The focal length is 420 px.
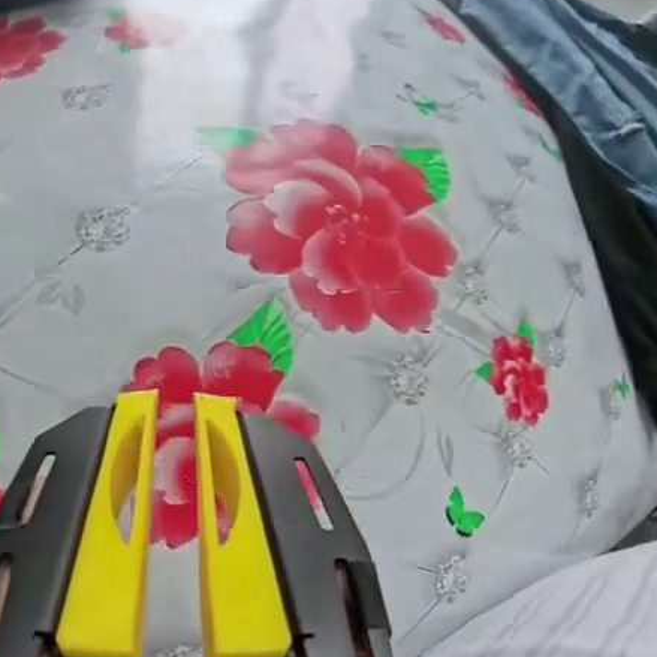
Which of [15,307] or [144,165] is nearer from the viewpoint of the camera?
[15,307]

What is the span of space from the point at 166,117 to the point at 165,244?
4.96 inches

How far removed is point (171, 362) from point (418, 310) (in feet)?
0.632

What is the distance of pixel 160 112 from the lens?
313 millimetres

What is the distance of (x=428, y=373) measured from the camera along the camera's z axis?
32.2 centimetres

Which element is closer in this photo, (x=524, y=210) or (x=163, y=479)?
(x=163, y=479)

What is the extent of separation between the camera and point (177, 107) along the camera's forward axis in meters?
0.321

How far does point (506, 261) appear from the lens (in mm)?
393

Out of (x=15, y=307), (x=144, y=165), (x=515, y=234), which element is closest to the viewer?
(x=15, y=307)

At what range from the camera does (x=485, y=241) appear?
391mm

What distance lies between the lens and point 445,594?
10.35 inches

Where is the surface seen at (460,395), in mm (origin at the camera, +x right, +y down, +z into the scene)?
(103, 48, 328)

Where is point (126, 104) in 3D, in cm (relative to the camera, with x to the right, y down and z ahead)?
(-15.2, -19.5, 30.5)

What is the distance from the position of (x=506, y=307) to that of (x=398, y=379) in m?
0.141

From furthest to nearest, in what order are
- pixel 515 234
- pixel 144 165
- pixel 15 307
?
pixel 515 234
pixel 144 165
pixel 15 307

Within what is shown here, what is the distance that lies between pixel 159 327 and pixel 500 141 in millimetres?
411

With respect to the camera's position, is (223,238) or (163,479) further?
(223,238)

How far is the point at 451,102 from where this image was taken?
16.99 inches

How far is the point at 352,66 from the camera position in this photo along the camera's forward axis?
40.3 centimetres

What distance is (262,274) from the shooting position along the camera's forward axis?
29.4 centimetres

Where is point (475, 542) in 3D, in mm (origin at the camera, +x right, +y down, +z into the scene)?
(118, 148, 288)

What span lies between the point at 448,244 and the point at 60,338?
31.6 cm

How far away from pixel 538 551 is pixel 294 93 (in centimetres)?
44.2
